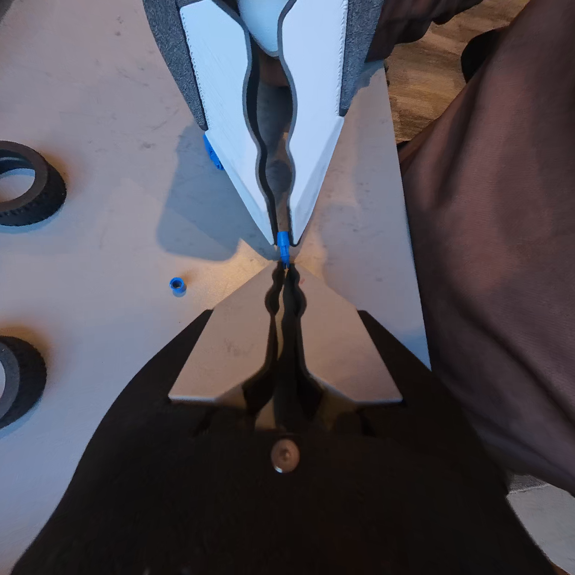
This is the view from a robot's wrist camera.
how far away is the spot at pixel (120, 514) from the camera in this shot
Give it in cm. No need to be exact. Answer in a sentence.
The spot at pixel (120, 514) sits 4 cm from the camera.
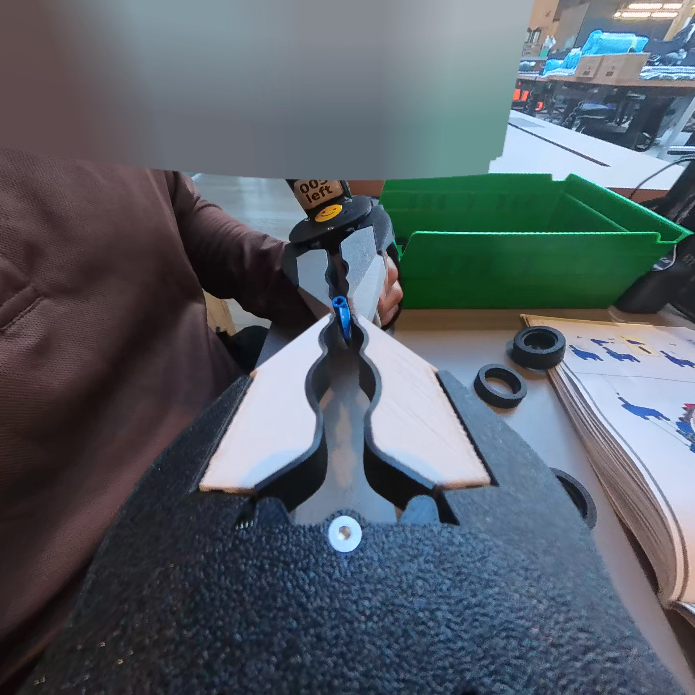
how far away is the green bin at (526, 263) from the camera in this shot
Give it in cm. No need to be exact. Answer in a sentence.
The green bin at (526, 263) sits 31 cm from the camera.
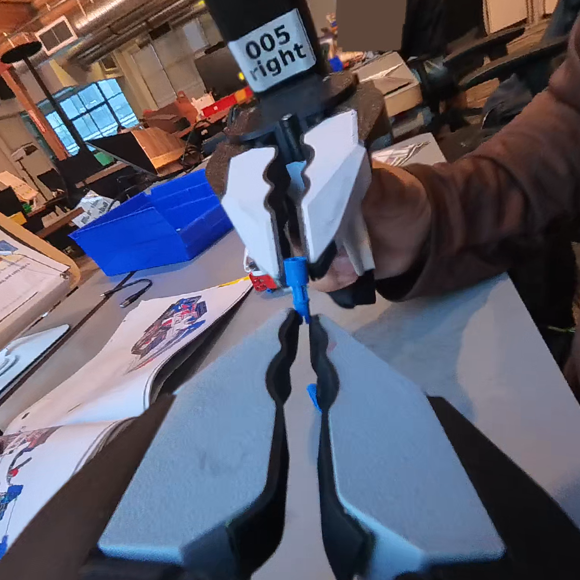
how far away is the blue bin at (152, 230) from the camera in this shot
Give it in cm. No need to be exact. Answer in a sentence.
The blue bin at (152, 230) sits 73 cm from the camera.
